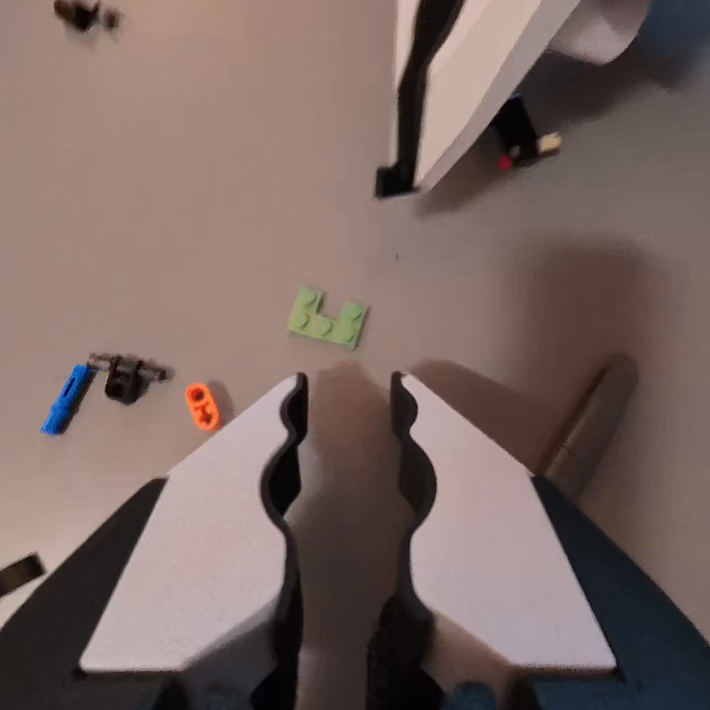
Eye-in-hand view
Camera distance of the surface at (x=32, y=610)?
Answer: Seen from the camera, the surface at (x=32, y=610) lies at a depth of 6.4 cm.
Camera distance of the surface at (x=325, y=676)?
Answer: Seen from the camera, the surface at (x=325, y=676) lies at a depth of 14.2 cm.
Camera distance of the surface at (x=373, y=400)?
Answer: Seen from the camera, the surface at (x=373, y=400) lies at a depth of 16.7 cm.
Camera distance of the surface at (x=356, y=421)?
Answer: Seen from the camera, the surface at (x=356, y=421) lies at a depth of 16.5 cm.
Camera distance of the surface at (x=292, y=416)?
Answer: Seen from the camera, the surface at (x=292, y=416) lies at a depth of 11.5 cm.
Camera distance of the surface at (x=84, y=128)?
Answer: Seen from the camera, the surface at (x=84, y=128) lies at a depth of 18.6 cm.
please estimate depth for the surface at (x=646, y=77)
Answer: The camera's distance to the surface at (x=646, y=77) comes out to 20.8 cm.
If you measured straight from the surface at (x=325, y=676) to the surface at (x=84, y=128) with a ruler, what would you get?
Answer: The straight-line distance between the surface at (x=325, y=676) and the surface at (x=84, y=128) is 20.2 cm.
